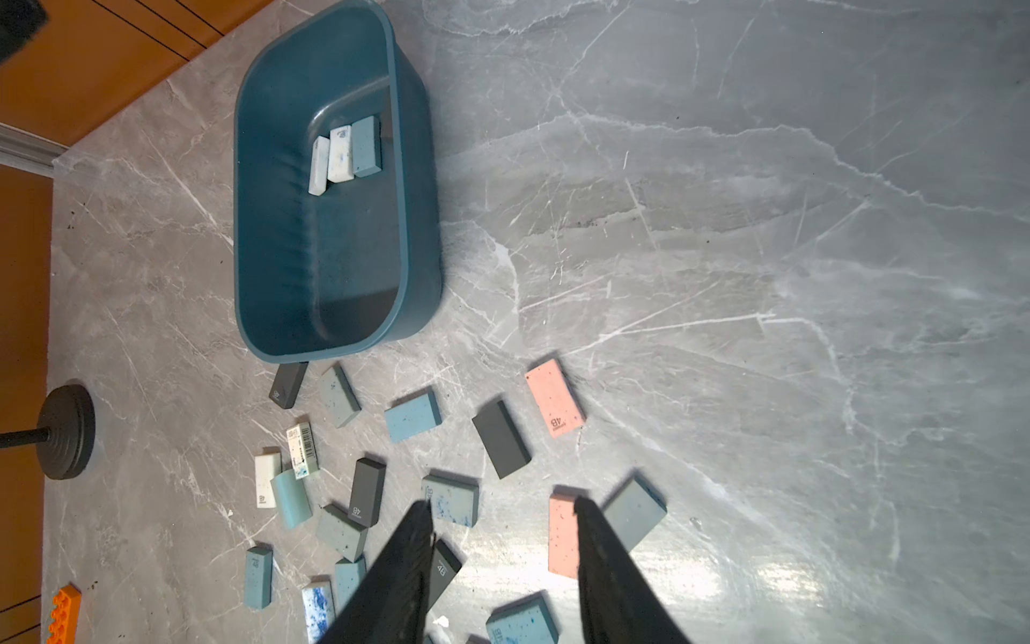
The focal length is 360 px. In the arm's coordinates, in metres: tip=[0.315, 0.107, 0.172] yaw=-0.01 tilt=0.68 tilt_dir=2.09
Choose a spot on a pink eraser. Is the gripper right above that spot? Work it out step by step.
Pink eraser: pixel (549, 387)
Going straight down, the gripper lands at: (594, 422)
Gap right in the picture ≈ -0.029 m
Gap up in the picture ≈ 0.022 m
Picture right, in the arm's axes = (cos(yaw), sin(yaw)) = (cos(-0.01), sin(-0.01)) = (1.000, -0.010)
Picture up, in the arm's axes = (-sin(yaw), cos(yaw)) = (0.010, 1.000)
Move = gap right × picture right + gap up × picture up = -0.029 × (1.000, -0.010) + 0.022 × (0.010, 1.000) = (-0.029, 0.022) m
Goal = tip + move = (0.315, 0.107) + (-0.029, 0.022) = (0.286, 0.129) m
Length of the move = √((-0.029)² + 0.022²) = 0.036 m
Lined up (within 0.02 m)? 0.036 ≥ 0.02, so no
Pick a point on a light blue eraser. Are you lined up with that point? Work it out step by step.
Light blue eraser: pixel (413, 417)
Going straight down, the gripper lands at: (594, 422)
Gap right in the picture ≈ -0.138 m
Gap up in the picture ≈ -0.003 m
Picture right, in the arm's axes = (cos(yaw), sin(yaw)) = (cos(-0.01), sin(-0.01)) = (1.000, -0.010)
Picture up, in the arm's axes = (-sin(yaw), cos(yaw)) = (0.010, 1.000)
Move = gap right × picture right + gap up × picture up = -0.138 × (1.000, -0.010) + (-0.003) × (0.010, 1.000) = (-0.138, -0.002) m
Goal = tip + move = (0.315, 0.107) + (-0.138, -0.002) = (0.177, 0.105) m
Length of the move = √((-0.138)² + (-0.002)²) = 0.138 m
Lined up (within 0.02 m)? 0.138 ≥ 0.02, so no
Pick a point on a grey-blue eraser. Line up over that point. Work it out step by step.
Grey-blue eraser: pixel (259, 555)
Going straight down, the gripper lands at: (594, 422)
Gap right in the picture ≈ -0.304 m
Gap up in the picture ≈ -0.131 m
Picture right, in the arm's axes = (cos(yaw), sin(yaw)) = (cos(-0.01), sin(-0.01)) = (1.000, -0.010)
Picture up, in the arm's axes = (-sin(yaw), cos(yaw)) = (0.010, 1.000)
Move = gap right × picture right + gap up × picture up = -0.304 × (1.000, -0.010) + (-0.131) × (0.010, 1.000) = (-0.305, -0.128) m
Goal = tip + move = (0.315, 0.107) + (-0.305, -0.128) = (0.010, -0.021) m
Length of the move = √((-0.305)² + (-0.128)²) = 0.331 m
Lined up already (within 0.02 m)? 0.331 ≥ 0.02, so no
